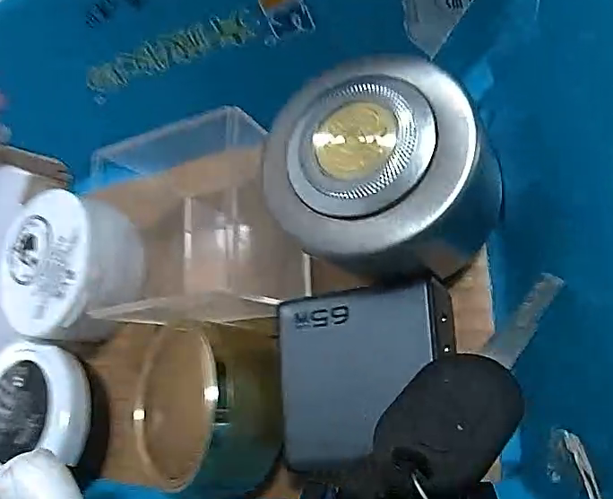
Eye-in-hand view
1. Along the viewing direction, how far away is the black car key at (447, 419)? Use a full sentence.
The depth of the black car key at (447, 419) is 10.8 cm.
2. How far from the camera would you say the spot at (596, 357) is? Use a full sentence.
From where the picture was taken, the spot at (596, 357) is about 11.8 cm away.
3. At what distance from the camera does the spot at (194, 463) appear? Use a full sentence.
Judging by eye, the spot at (194, 463) is 16.5 cm from the camera.
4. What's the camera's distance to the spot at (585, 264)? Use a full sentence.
Judging by eye, the spot at (585, 264) is 12.5 cm from the camera.
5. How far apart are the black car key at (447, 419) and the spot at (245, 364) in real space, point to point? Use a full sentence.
Going straight from the black car key at (447, 419) to the spot at (245, 364) covers 8.3 cm.
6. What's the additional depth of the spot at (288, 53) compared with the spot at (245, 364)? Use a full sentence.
Behind the spot at (245, 364), at a greater camera distance, sits the spot at (288, 53), by 2.8 cm.
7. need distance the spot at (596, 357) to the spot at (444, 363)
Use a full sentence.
The distance of the spot at (596, 357) from the spot at (444, 363) is about 3.9 cm.
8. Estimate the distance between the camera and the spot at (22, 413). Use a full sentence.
Measured from the camera, the spot at (22, 413) is 21.7 cm away.
